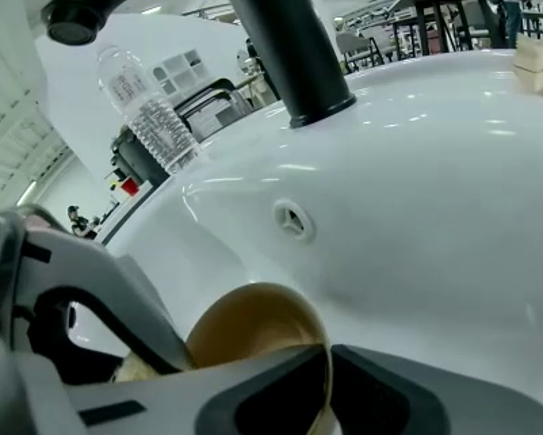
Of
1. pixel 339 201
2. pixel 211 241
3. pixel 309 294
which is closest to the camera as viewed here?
pixel 339 201

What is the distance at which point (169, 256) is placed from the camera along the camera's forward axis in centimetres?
22.7

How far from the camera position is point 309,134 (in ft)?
0.363

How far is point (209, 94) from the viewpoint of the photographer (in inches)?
36.51

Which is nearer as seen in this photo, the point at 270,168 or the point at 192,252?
the point at 270,168

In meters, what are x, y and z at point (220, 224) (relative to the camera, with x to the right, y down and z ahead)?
(-0.048, 0.006, 0.194)

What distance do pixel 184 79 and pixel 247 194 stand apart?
4381 millimetres

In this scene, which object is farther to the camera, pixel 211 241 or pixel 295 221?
pixel 211 241

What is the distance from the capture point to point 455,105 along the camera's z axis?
0.058 metres

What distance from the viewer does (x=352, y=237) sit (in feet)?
0.314

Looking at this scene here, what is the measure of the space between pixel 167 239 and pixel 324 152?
0.210m

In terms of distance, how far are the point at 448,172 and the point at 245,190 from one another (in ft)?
0.389

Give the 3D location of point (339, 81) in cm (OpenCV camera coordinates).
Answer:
(3.6, -8.3, 10.8)

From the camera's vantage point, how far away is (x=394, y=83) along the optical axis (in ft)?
0.305

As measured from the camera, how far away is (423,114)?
6.7cm

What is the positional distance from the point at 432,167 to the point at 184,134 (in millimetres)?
332

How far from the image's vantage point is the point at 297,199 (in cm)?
11.1

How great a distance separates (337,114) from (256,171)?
0.059 metres

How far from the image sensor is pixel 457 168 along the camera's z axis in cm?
5.3

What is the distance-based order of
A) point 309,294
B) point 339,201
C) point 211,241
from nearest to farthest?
point 339,201, point 309,294, point 211,241

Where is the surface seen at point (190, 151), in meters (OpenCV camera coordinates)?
(-0.131, -0.105, 0.329)

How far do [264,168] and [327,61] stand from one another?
0.073 m

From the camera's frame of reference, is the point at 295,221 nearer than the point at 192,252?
Yes
